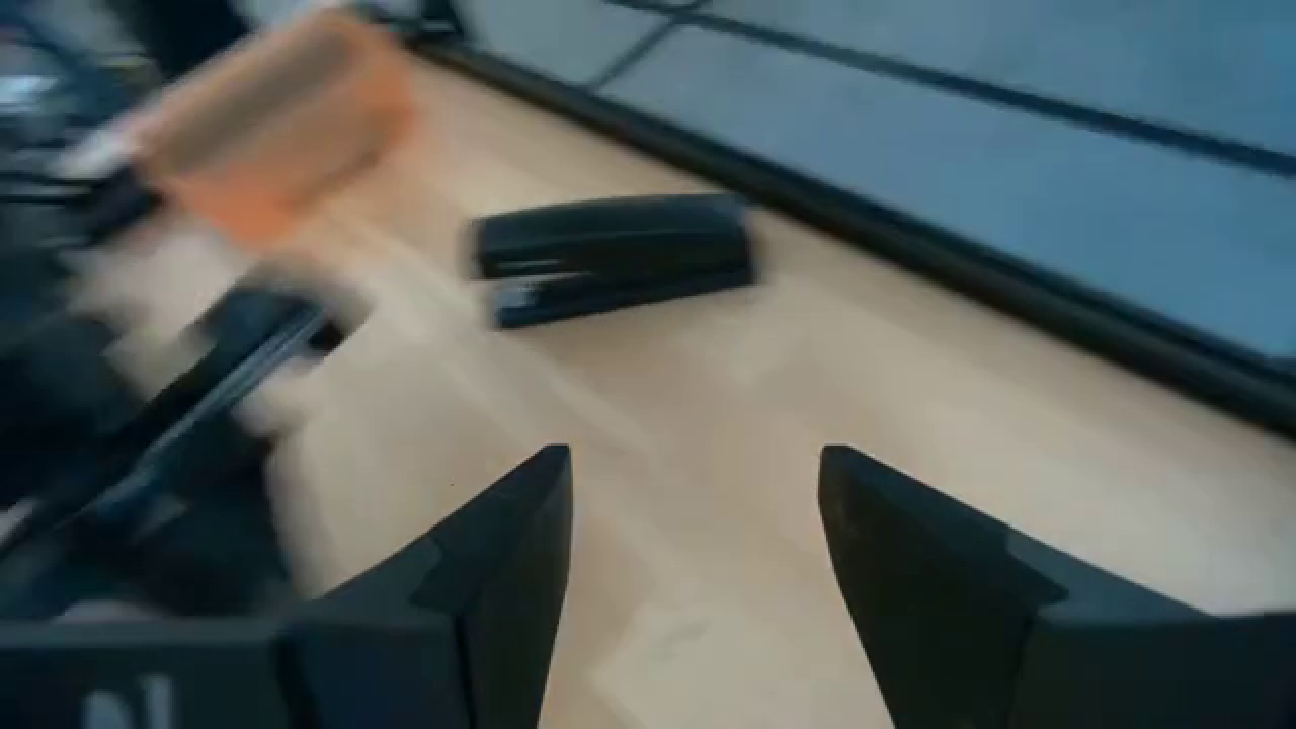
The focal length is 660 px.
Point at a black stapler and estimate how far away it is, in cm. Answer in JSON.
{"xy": [596, 256], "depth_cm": 33.3}
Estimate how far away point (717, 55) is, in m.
2.014
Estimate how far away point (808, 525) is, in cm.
27.2
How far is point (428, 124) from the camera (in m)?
0.513
